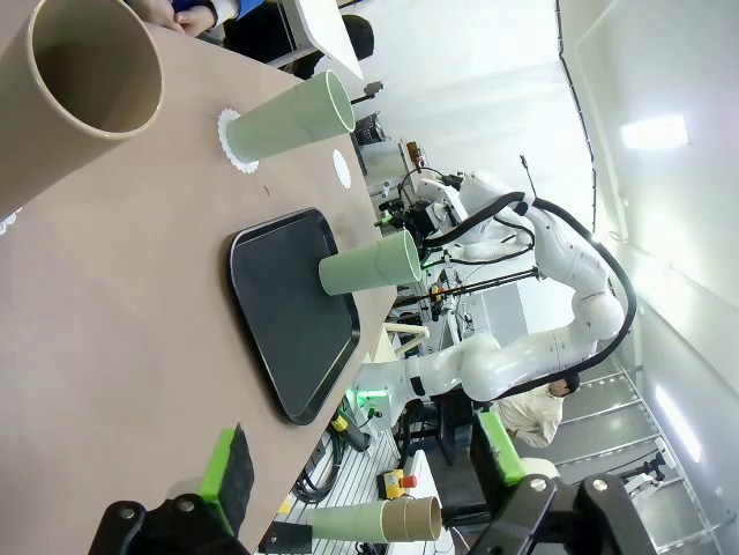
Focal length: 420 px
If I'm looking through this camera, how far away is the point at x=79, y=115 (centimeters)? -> 19.2
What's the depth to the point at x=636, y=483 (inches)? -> 43.8
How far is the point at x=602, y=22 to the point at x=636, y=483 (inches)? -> 128.7
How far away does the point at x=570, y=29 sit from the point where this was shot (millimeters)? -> 3066
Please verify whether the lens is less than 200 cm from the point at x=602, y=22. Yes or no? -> no
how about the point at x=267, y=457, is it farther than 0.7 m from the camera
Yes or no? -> no
